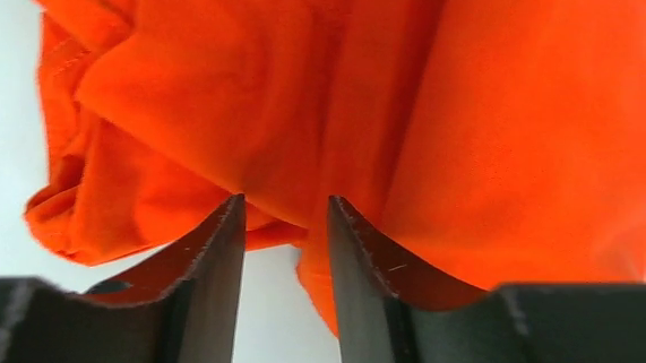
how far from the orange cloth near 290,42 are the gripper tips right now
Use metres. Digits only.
0.056
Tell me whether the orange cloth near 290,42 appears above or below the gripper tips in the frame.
above
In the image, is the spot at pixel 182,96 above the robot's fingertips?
yes
